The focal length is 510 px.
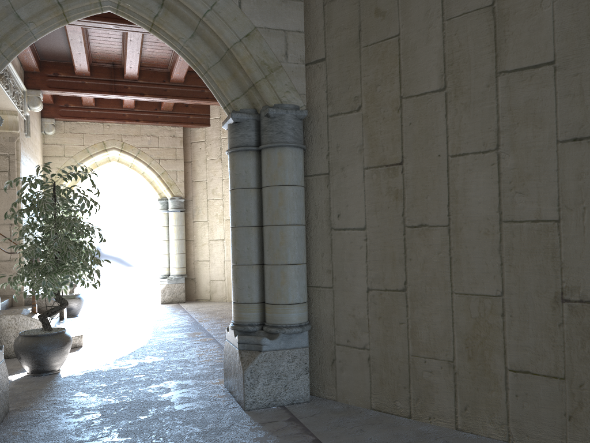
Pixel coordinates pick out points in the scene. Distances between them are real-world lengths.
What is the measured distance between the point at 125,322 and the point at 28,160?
2392 mm

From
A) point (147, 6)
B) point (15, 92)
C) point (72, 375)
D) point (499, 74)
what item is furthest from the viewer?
point (15, 92)

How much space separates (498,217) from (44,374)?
11.0 ft

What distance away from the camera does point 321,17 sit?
306 cm

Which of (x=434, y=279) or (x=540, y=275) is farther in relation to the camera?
(x=434, y=279)

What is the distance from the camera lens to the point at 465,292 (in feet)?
8.16

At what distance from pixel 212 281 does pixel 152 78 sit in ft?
11.1

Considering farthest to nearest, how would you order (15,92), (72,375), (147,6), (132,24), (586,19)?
1. (15,92)
2. (132,24)
3. (72,375)
4. (147,6)
5. (586,19)

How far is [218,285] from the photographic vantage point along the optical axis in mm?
8541

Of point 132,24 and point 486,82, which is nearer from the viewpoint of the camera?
point 486,82

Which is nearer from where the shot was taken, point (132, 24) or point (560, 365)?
point (560, 365)

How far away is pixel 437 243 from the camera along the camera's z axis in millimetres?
2584

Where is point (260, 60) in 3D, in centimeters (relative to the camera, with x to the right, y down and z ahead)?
(-20, -107, 297)

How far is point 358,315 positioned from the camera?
2919mm

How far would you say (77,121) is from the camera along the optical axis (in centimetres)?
798

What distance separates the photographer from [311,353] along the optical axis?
3.16 m

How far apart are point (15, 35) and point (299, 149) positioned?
1.63 meters

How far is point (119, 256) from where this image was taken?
997 cm

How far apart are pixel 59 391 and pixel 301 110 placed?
2421 mm

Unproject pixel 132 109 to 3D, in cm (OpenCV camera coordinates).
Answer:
(-260, -216, 815)

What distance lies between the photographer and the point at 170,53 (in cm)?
633

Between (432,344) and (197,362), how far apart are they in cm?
219

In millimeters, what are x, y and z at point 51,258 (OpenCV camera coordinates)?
(-1796, 94, 3765)
